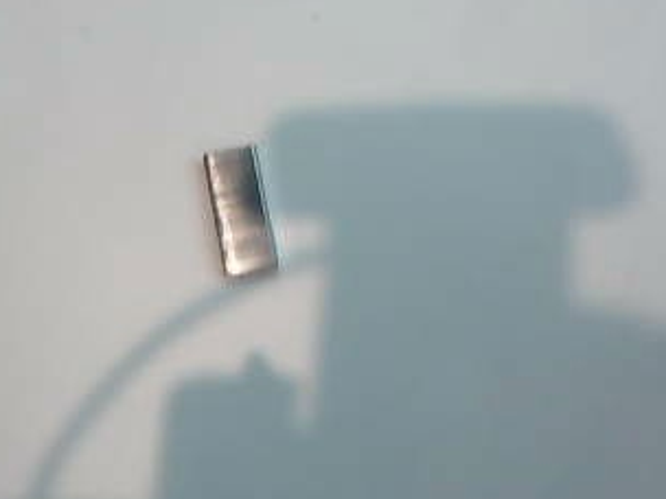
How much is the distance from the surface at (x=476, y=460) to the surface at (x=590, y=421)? 0.028 m
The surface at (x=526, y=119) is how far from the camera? 0.243 m
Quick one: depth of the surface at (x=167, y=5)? 0.245 m
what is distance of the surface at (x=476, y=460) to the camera 0.239 m
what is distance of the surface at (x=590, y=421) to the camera 0.240 m
